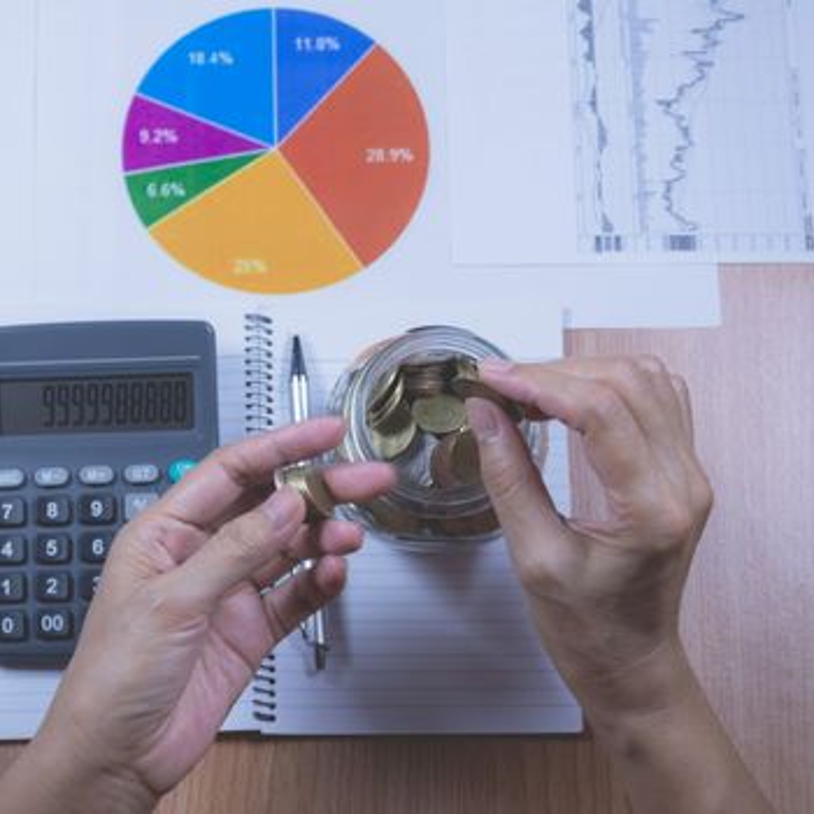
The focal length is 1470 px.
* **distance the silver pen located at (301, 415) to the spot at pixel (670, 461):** 6.6 in
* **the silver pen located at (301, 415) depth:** 25.2 in
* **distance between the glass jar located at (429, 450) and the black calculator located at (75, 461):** 6.1 in
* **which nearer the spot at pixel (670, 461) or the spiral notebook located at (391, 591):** the spot at pixel (670, 461)
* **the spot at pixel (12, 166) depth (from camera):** 27.3 in
